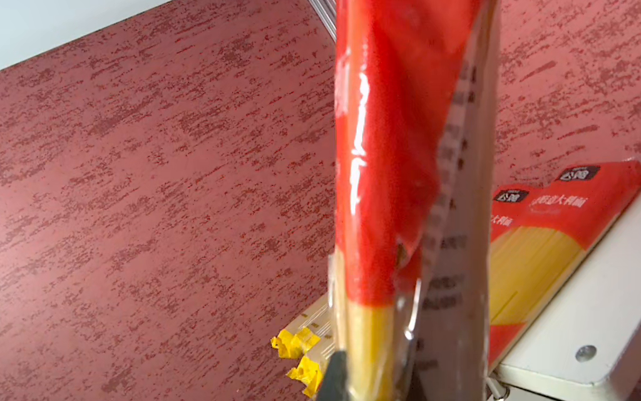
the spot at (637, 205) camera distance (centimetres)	32
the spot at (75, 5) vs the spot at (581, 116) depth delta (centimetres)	28
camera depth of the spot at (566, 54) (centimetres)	44
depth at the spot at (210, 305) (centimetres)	74
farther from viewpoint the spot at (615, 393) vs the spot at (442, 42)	spot at (615, 393)
